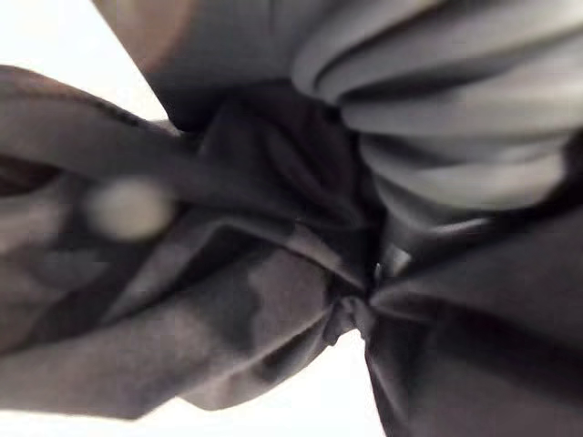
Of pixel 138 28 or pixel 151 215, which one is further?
pixel 151 215

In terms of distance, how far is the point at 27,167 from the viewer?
87 millimetres

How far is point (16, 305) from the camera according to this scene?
9.0 cm

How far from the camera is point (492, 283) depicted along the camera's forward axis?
0.207 ft

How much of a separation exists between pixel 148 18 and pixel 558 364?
113 millimetres

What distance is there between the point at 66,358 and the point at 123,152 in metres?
0.07

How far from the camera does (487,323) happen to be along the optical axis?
0.07 m

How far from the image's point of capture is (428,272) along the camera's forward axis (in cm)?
7.4

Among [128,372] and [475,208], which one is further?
[128,372]

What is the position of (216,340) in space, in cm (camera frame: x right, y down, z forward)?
(-2.4, 3.1, 8.4)

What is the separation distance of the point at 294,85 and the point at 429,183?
44mm

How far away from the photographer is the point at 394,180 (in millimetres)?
70

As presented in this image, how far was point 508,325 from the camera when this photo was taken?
2.43 inches

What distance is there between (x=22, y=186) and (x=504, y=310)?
0.450 ft

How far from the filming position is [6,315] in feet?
0.29

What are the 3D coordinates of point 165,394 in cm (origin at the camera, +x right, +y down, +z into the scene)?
(-3.8, 4.7, 8.3)

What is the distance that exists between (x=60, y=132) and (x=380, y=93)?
95 mm

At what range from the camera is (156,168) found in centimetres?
9.2

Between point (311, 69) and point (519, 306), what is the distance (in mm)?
69

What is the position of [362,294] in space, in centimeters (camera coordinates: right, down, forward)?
(2.0, 1.9, 8.8)
